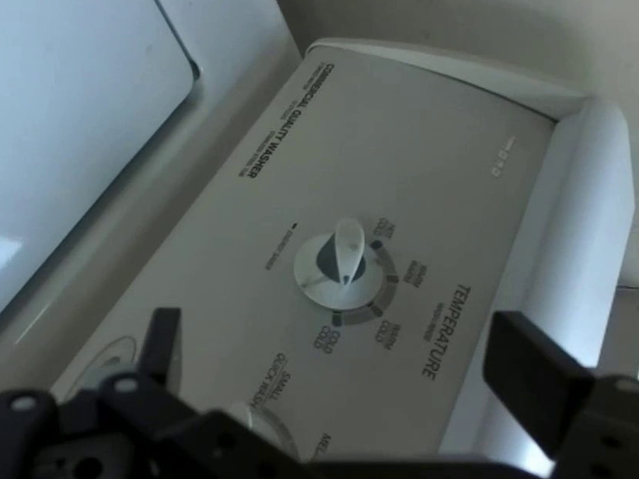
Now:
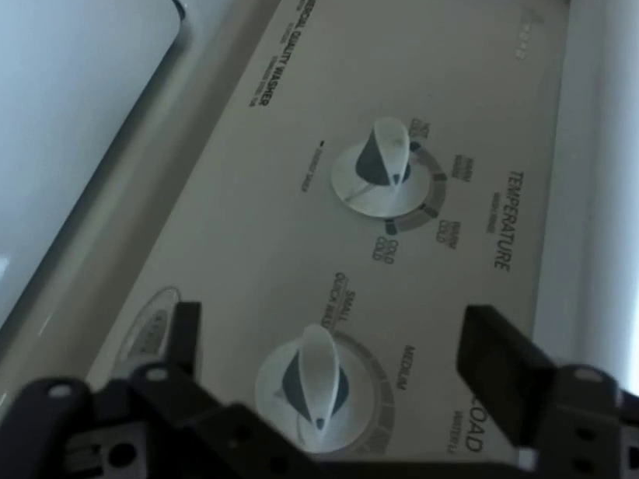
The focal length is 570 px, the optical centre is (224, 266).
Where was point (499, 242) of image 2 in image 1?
[432, 351]
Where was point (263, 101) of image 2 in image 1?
[251, 173]
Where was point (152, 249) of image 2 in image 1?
[121, 297]
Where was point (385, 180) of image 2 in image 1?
[337, 278]
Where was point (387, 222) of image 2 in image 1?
[335, 313]
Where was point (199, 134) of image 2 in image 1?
[188, 193]
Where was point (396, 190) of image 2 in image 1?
[345, 287]
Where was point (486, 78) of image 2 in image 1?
[458, 190]
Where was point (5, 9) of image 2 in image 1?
[26, 62]
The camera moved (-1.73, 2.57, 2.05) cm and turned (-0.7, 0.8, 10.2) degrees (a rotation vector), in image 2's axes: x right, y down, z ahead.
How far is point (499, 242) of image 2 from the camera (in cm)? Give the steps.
In image 1: (432, 351)
Lens distortion: small
Without the rotation = (432, 351) rotated by (0.7, -0.8, -10.2) degrees = (434, 306)
Disparity in x = 434 - 499 = -65 px
Pixels from centre = 434 - 224 = 210 px
Depth = (focal length · move right - pixels from centre · move ahead) / disparity = (570 · (-1.73) - 210 · 2.05) / (-65) = (-986.1 - 430.5) / (-65) = -1416.6 / (-65) = 21.8 cm
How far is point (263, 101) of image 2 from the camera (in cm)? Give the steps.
In image 1: (251, 173)
Lens distortion: small
Without the rotation = (251, 173) rotated by (0.7, -0.8, -10.2) degrees = (226, 163)
Disparity in y = 163 - 101 = 62 px
Pixels from centre = 163 - 266 = -103 px
Depth = (focal length · move down - pixels from centre · move ahead) / disparity = (570 · 2.57 - (-103) · 2.05) / 62 = (1464.9 - (-211.15)) / 62 = 1676.05 / 62 = 27.0 cm
